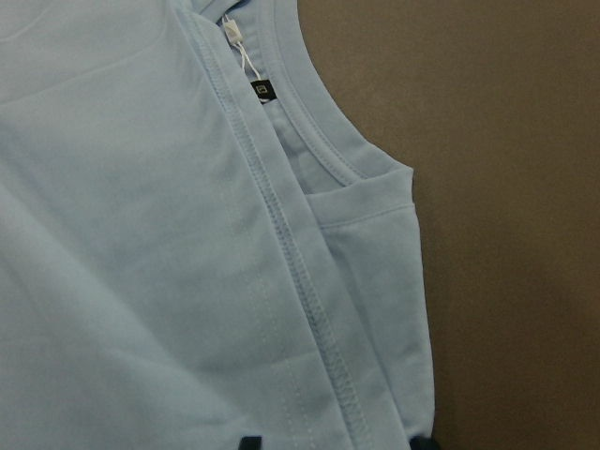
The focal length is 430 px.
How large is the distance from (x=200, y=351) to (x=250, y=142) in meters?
0.104

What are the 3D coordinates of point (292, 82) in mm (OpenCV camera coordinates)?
(-5, -77, 235)

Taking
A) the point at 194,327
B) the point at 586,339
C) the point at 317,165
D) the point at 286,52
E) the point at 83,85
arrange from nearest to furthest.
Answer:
the point at 586,339 < the point at 194,327 < the point at 317,165 < the point at 286,52 < the point at 83,85

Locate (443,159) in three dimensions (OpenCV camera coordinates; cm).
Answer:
(6.5, -2.9, 19.8)

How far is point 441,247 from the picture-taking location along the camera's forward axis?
0.181 m

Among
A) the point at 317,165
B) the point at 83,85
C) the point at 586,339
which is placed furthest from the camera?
the point at 83,85

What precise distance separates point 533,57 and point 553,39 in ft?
0.049

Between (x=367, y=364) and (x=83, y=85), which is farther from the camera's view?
(x=83, y=85)

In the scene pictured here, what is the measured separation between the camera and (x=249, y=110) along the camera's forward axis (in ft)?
0.757

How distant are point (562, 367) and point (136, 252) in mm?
184

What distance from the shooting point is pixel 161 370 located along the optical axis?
18.0 cm

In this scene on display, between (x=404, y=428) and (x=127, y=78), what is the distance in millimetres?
240

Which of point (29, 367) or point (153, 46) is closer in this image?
point (29, 367)

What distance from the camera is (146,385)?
179mm

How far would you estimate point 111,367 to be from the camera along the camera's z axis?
185 mm

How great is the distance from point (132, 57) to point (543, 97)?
9.12 inches

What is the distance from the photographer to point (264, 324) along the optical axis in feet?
0.590

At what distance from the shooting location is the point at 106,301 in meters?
0.199

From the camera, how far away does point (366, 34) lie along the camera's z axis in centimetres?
24.0

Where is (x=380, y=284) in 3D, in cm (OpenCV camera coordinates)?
(3.2, 2.5, 17.8)

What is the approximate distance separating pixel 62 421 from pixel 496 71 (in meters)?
0.252

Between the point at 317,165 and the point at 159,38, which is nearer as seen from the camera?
the point at 317,165

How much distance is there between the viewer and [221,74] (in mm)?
245
